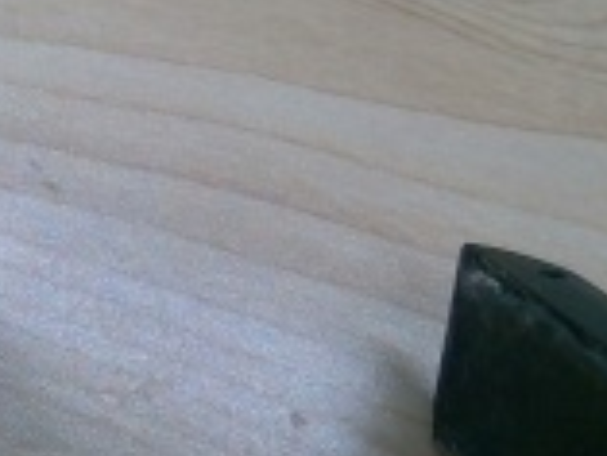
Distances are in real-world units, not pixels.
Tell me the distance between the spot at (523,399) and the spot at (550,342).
0.3 inches.
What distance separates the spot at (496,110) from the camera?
5.4 inches.
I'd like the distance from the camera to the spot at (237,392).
4.1 inches.
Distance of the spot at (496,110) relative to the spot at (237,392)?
2.4 inches.
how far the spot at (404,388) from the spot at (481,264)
1.1 inches.
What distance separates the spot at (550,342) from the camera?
3.1 inches.
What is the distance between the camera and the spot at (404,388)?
4.3 inches.
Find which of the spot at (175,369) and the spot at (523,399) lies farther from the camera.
The spot at (175,369).
